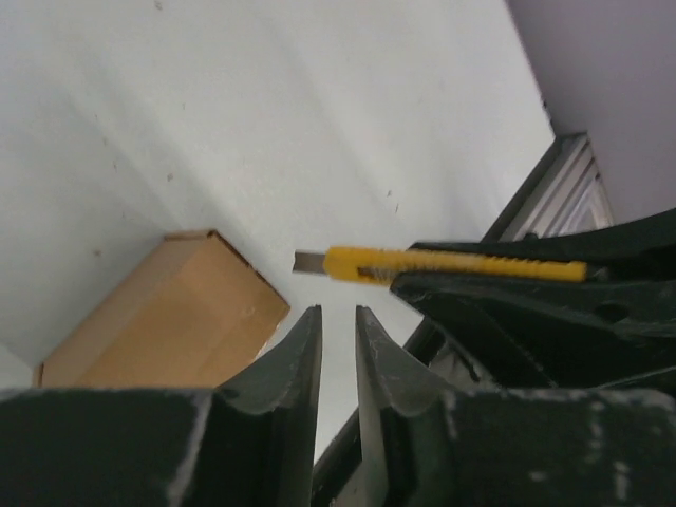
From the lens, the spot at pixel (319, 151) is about 35.3 cm away.
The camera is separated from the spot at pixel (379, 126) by 39.0 cm.
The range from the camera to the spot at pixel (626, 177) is 63.1 cm.
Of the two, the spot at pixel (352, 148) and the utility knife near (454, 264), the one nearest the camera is the utility knife near (454, 264).
